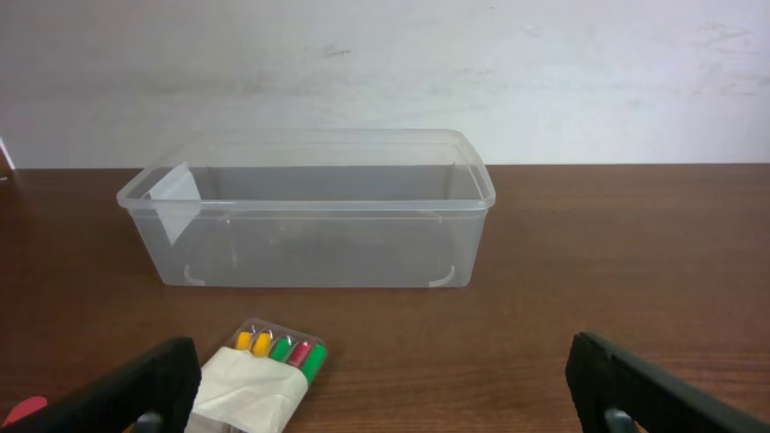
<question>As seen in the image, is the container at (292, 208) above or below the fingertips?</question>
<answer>Above</answer>
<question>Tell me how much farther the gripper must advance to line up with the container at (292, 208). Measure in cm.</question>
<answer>About 21.6 cm</answer>
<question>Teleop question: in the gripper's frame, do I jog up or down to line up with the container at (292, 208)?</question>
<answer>Down</answer>
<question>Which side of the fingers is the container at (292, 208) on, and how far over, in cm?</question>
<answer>Left by 7.5 cm</answer>
